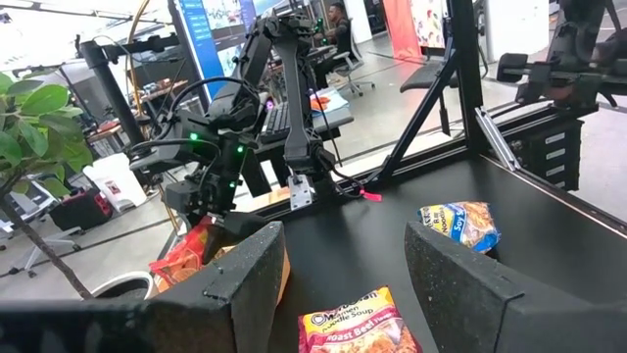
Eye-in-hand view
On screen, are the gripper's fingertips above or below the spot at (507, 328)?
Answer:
above
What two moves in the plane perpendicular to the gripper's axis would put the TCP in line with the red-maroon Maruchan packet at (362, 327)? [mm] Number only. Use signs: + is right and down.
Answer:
(45, 239)
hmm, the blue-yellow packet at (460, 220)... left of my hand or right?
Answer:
right
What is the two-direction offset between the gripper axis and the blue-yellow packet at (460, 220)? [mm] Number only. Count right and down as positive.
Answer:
(205, 163)
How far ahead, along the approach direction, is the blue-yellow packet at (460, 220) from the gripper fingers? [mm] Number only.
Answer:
329
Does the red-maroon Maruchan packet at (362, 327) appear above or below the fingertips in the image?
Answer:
below
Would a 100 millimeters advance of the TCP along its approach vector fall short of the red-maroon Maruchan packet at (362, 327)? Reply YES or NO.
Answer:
YES
